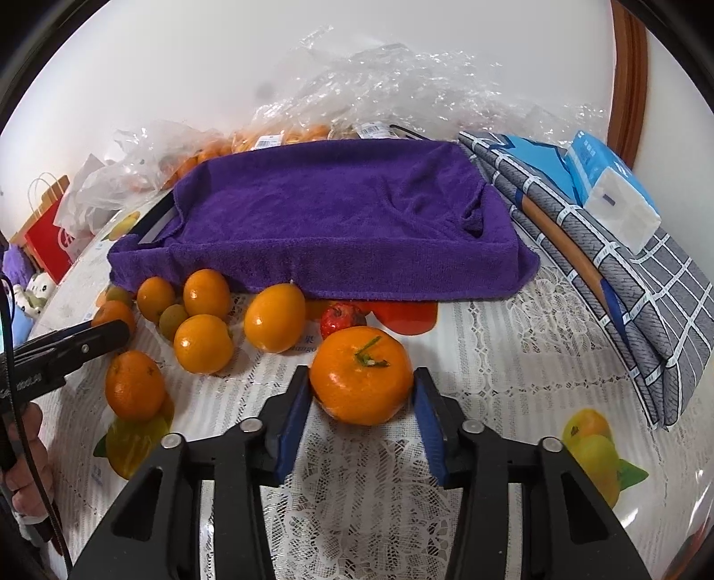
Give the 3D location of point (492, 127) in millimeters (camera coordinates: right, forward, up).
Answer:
(186, 297, 250)

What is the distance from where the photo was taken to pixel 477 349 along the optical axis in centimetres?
13.6

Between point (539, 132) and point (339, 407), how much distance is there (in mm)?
482

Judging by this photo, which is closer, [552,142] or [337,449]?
[337,449]

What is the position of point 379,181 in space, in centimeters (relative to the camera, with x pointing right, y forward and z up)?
(1.8, 25.0, 12.1)

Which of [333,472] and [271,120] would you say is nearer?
[333,472]

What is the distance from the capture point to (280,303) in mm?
132

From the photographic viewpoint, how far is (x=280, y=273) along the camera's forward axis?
154 mm

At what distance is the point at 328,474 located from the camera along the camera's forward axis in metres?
0.100

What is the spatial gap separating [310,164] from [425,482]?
0.321 meters

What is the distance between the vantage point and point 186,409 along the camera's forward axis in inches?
4.71

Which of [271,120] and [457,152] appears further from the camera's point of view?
[271,120]

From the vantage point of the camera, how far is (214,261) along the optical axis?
15.4 centimetres

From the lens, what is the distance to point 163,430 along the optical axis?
110 mm

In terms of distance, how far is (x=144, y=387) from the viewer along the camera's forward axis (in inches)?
4.13

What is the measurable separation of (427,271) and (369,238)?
0.036 meters

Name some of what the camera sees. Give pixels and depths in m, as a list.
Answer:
- towel (339,214): 0.220 m
- stemmed orange (362,376): 0.097 m

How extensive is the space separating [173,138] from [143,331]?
32.0 centimetres
